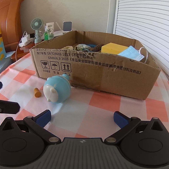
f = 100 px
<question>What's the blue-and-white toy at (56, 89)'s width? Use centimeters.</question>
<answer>4.5 centimeters</answer>
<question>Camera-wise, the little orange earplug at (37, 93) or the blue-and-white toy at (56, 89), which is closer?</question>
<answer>the blue-and-white toy</answer>
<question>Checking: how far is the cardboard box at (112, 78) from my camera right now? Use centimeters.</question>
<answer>15.4 centimeters</answer>
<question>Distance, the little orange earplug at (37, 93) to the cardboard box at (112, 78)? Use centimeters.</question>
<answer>13.7 centimeters</answer>
